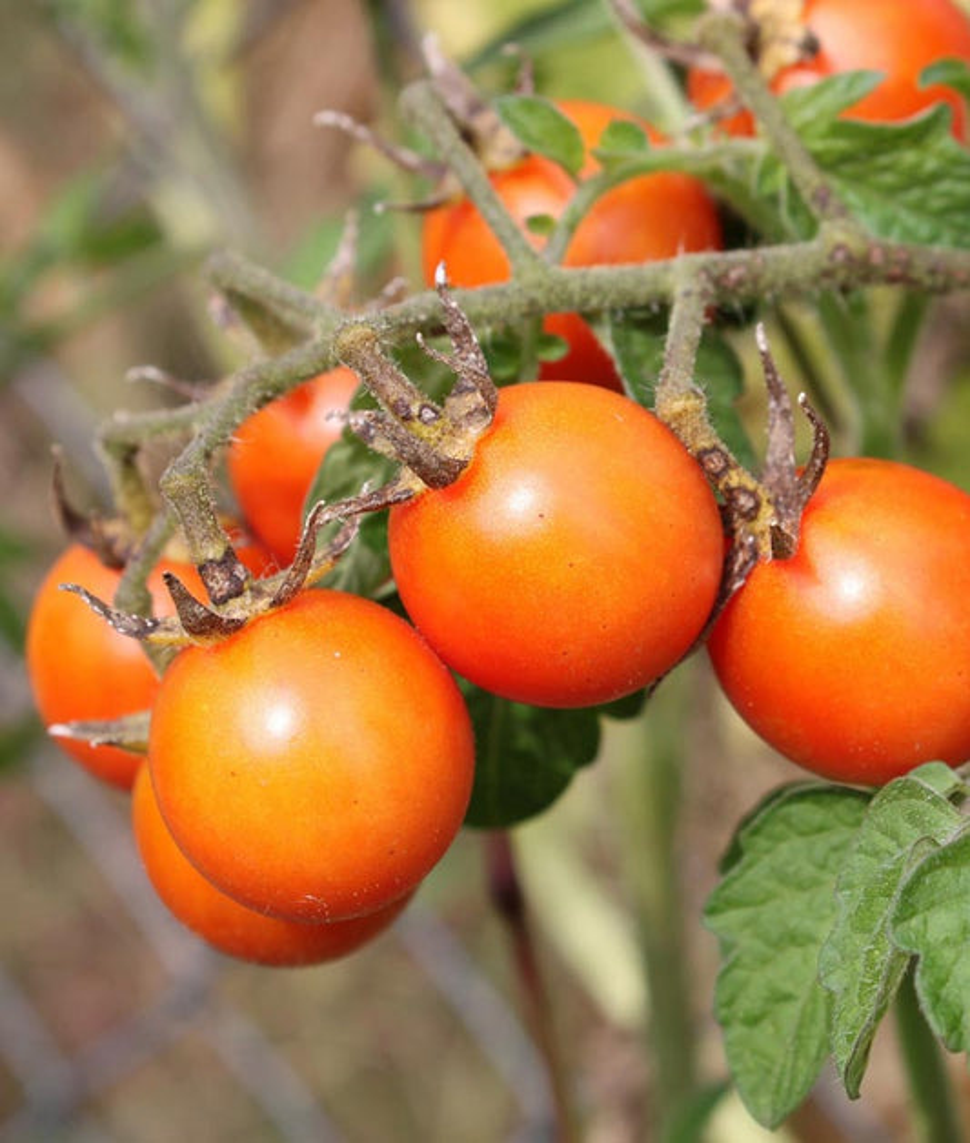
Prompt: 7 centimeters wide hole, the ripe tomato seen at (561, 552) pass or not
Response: Yes

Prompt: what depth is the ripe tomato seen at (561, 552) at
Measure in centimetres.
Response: 21.3 centimeters

